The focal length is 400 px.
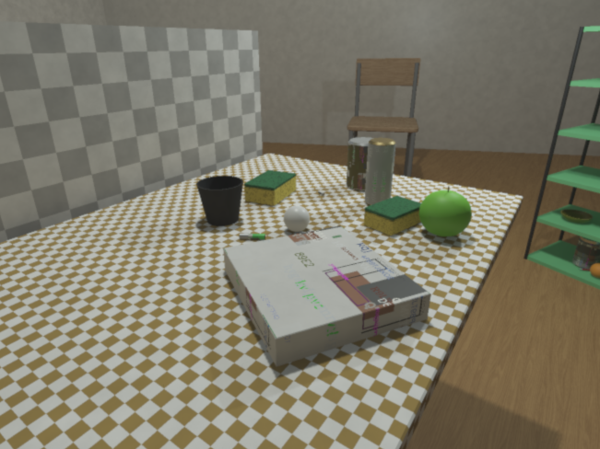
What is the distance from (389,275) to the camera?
1.663ft

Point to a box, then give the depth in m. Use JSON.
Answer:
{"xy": [321, 292], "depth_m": 0.473}

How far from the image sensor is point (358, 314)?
17.14 inches

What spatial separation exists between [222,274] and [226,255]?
0.115 feet

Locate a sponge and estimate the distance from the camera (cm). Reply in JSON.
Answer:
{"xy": [393, 215], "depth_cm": 68.6}

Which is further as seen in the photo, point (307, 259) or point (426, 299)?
point (307, 259)

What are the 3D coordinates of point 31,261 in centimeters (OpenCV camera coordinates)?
(-42.1, 5.9, 60.9)

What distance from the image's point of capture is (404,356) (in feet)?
1.411

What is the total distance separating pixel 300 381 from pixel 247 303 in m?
0.125

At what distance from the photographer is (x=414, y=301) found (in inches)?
18.28

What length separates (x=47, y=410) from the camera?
0.361 metres

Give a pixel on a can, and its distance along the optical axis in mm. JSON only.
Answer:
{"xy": [379, 169], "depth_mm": 781}

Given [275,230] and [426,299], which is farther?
[275,230]

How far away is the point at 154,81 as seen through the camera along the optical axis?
0.878 meters

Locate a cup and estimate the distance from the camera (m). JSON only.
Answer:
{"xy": [221, 201], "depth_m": 0.701}

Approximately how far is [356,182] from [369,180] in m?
0.098

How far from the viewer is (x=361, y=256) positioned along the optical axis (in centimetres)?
55.2

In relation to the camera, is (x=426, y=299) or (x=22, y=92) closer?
(x=426, y=299)

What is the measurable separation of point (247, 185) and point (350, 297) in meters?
0.436

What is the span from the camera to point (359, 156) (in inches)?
34.37

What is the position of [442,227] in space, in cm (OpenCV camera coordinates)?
(23.4, 0.5, 65.9)
